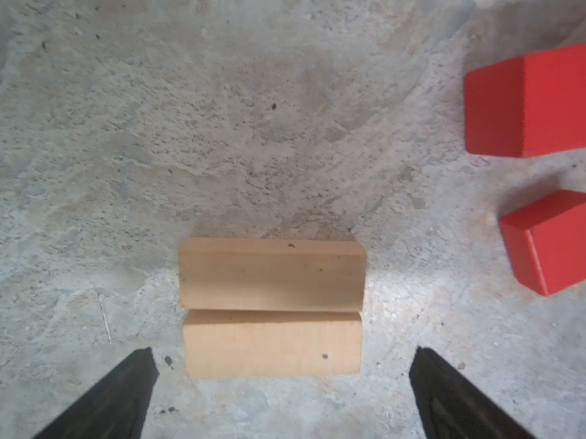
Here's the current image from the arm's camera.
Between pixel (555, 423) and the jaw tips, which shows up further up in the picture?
The jaw tips
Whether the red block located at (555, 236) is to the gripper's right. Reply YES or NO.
YES
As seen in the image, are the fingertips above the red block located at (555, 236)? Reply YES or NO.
NO
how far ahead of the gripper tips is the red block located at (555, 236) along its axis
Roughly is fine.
Approx. 0.03 m
